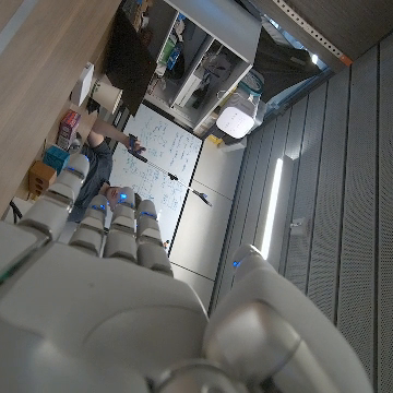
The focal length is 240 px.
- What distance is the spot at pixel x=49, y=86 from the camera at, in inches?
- Depth: 15.0 in.
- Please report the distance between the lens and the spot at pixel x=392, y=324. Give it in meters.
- Looks like 1.226 m.
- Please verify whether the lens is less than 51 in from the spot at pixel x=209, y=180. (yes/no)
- No
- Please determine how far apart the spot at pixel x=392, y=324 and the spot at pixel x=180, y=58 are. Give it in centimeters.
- I'd say 232.8 cm.
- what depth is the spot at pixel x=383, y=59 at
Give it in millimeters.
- Looks like 1906 mm.
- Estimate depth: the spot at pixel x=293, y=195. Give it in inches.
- 84.1 in or so.
